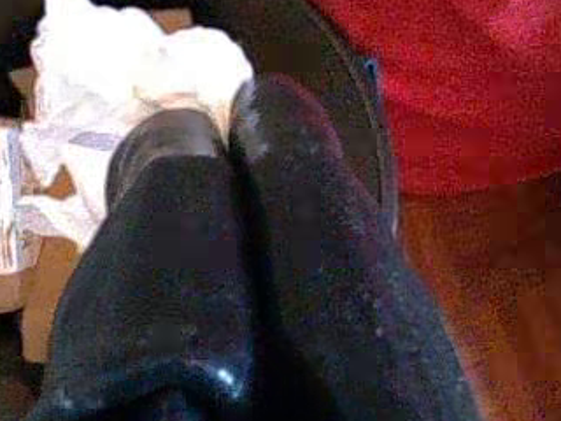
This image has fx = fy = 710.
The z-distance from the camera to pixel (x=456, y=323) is 0.667 metres.
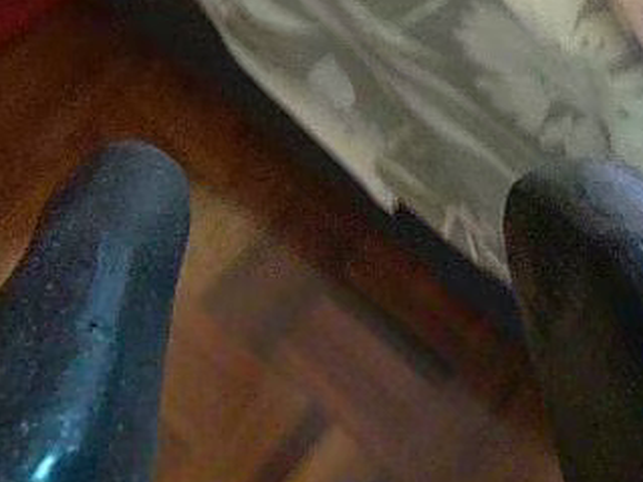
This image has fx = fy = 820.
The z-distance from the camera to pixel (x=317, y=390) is 0.664 metres.
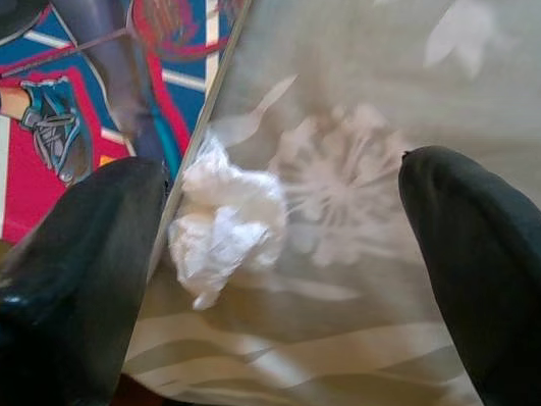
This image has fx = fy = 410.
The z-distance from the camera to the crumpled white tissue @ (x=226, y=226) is 0.149 metres.
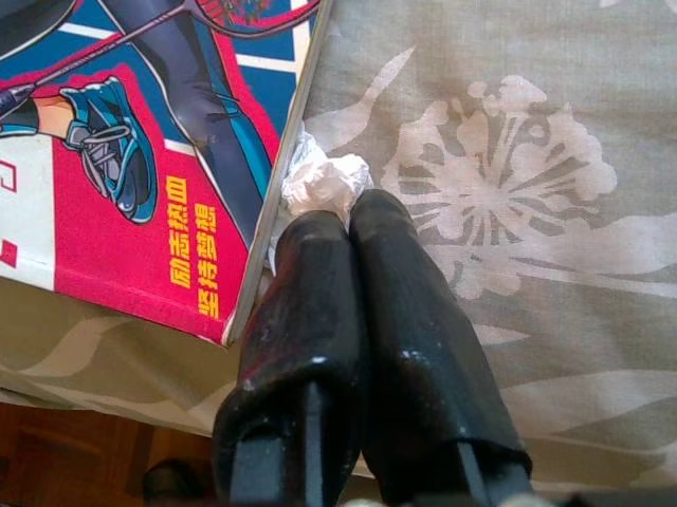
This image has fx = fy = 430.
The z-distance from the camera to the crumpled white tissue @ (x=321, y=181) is 0.118 metres.
